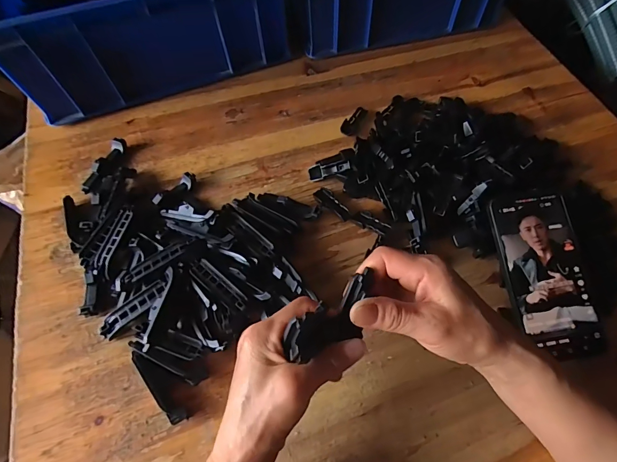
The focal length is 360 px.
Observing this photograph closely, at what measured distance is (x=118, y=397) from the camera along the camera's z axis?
0.324 metres

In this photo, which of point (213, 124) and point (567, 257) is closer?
point (567, 257)

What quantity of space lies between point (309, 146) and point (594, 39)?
592 mm

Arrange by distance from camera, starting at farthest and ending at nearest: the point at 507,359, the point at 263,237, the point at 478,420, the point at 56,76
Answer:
the point at 56,76 > the point at 263,237 > the point at 478,420 > the point at 507,359

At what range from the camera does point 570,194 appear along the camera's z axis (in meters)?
0.370

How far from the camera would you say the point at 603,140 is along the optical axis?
0.424 meters

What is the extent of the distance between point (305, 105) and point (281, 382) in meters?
0.375

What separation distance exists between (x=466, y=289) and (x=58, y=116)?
0.505 metres

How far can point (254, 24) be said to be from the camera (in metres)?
0.468

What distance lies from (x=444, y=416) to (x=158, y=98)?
51.0 cm

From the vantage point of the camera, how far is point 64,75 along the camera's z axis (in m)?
0.432

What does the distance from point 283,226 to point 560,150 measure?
36.5 cm

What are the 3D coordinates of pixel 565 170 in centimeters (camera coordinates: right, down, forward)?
(31.6, -7.5, 40.3)

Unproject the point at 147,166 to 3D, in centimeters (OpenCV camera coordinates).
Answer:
(-18.8, -7.7, 44.6)

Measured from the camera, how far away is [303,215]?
0.394 meters

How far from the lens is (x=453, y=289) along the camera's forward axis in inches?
9.20

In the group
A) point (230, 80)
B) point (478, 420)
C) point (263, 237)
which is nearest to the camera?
point (478, 420)

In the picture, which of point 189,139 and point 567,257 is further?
point 189,139

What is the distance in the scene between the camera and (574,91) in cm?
47.2

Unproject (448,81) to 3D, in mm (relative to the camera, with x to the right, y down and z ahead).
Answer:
(207, -220, 501)

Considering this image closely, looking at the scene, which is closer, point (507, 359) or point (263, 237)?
point (507, 359)

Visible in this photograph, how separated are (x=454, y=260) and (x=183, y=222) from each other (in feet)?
0.938

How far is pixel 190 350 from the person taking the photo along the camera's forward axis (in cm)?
32.5
